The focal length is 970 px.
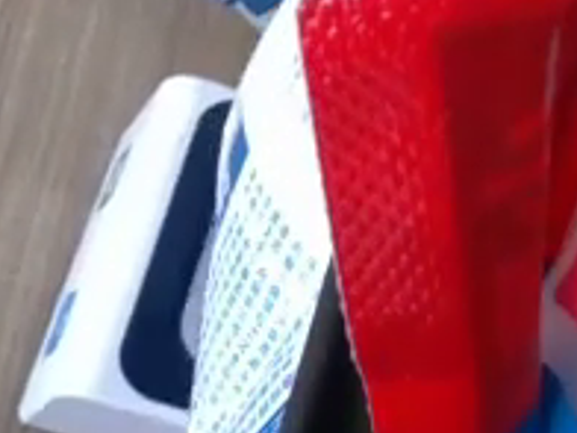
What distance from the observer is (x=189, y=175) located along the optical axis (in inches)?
10.40

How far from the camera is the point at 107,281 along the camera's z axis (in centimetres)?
25.0

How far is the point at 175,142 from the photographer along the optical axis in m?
0.268

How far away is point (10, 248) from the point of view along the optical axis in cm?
26.6

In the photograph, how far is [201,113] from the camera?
0.274 metres

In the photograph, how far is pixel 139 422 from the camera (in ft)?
0.807

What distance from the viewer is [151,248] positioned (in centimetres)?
25.4

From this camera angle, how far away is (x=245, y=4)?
31.1 cm

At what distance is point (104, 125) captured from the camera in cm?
28.9
